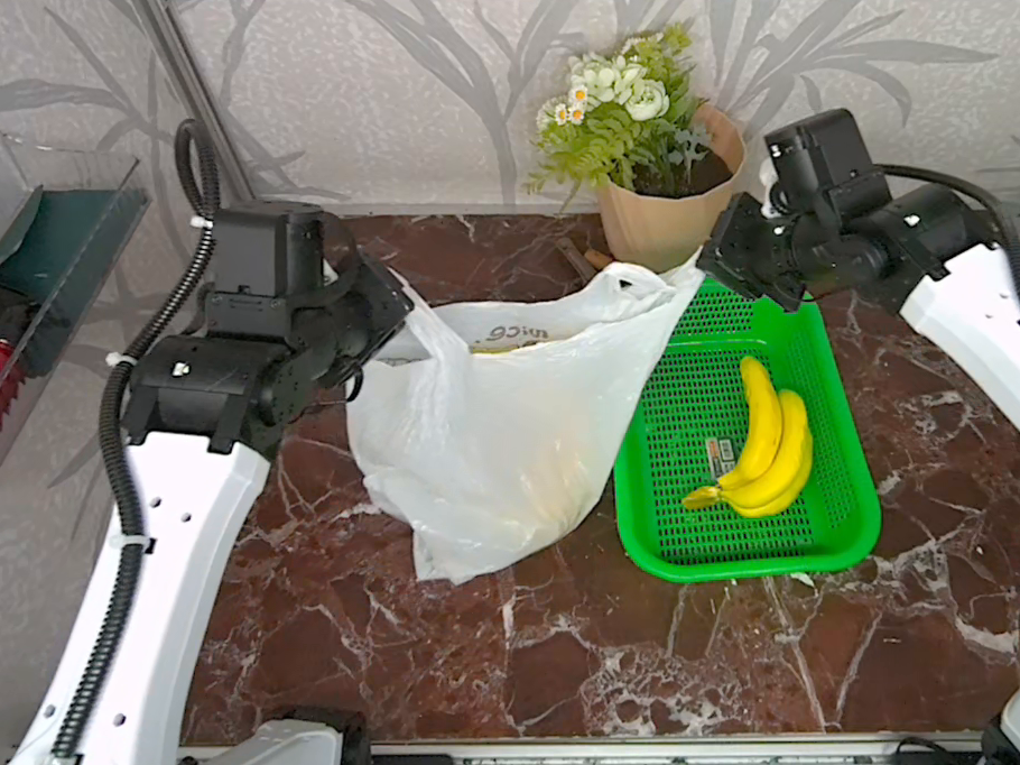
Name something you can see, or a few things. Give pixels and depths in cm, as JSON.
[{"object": "green plant with white flowers", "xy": [629, 113], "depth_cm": 92.6}, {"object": "dark green flat board", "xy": [59, 240], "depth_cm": 77.8}]
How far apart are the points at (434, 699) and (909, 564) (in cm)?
51.5
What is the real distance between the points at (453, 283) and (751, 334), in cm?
41.2
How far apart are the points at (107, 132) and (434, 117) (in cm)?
39.3
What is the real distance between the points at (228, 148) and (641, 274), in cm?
70.0
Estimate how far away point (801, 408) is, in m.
0.92
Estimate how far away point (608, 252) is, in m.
1.16
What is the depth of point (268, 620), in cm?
85.9
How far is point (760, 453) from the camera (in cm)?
88.0
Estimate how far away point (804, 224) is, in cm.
64.1
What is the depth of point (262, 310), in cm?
50.5
